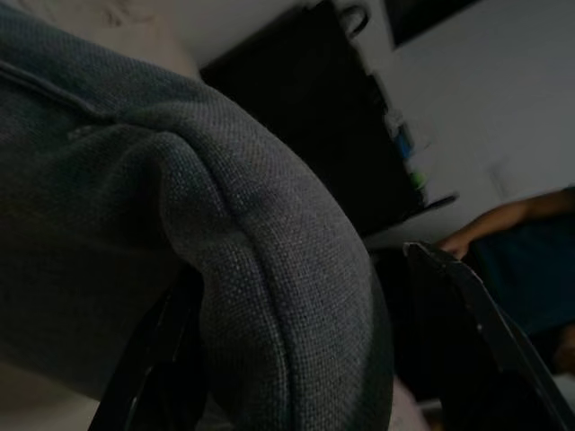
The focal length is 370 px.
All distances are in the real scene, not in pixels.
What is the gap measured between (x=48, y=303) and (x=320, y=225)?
88 millimetres

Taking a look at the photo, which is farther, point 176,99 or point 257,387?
point 176,99

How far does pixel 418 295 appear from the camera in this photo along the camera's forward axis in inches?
4.01

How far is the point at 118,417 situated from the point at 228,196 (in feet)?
0.142

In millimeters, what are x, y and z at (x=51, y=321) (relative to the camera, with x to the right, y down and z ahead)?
(-73, 33, 112)

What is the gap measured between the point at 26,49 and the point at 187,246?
0.081 meters

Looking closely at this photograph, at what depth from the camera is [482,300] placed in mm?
77

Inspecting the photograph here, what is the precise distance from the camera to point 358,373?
2.80 inches

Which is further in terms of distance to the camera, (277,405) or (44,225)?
(44,225)

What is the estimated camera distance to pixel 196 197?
7.6 cm

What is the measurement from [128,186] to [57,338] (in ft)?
0.215

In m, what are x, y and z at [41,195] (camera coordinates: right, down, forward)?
(-0.061, -0.005, 0.090)

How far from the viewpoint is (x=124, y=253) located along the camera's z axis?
0.092 m

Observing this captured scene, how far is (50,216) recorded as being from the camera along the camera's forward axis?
9.1 centimetres

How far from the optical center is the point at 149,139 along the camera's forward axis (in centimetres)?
8.2

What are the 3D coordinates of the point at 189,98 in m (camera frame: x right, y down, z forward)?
(-0.026, -0.031, 0.097)

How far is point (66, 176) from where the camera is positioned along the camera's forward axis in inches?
3.51

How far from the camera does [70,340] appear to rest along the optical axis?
0.113 metres

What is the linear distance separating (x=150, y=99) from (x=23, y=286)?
70mm

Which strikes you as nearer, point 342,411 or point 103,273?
point 342,411

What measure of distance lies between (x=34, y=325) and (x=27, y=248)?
30 millimetres
